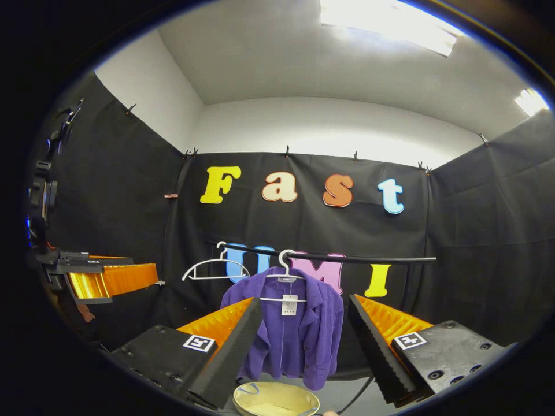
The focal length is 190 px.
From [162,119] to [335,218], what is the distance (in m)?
1.956

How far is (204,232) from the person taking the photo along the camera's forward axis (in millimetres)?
1146

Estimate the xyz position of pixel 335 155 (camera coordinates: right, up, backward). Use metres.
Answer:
(0.410, 0.443, -1.259)

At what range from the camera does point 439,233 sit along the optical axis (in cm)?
85.8

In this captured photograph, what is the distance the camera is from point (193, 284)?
3.420 ft

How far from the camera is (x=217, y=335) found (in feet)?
0.279

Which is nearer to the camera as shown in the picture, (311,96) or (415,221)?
(415,221)

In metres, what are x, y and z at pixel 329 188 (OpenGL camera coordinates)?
(0.327, 0.142, -1.143)

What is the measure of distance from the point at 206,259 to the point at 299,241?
603 millimetres

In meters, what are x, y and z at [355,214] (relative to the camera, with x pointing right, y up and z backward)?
(0.475, -0.045, -1.067)

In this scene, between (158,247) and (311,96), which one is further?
(311,96)

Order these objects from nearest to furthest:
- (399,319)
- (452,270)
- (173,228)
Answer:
(399,319), (452,270), (173,228)

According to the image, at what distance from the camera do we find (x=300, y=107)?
179.5cm

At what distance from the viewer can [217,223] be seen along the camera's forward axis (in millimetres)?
1157

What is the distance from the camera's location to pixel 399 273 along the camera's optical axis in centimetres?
90.1

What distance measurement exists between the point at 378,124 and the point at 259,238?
1.807m

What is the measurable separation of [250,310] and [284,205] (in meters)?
1.025

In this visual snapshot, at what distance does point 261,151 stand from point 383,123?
1.380 metres

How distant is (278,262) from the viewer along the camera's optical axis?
1.017 meters

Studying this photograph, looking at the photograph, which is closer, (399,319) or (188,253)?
(399,319)

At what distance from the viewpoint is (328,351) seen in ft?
1.419

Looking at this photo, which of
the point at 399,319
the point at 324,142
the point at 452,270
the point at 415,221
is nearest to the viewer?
the point at 399,319

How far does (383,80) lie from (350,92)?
45.6cm
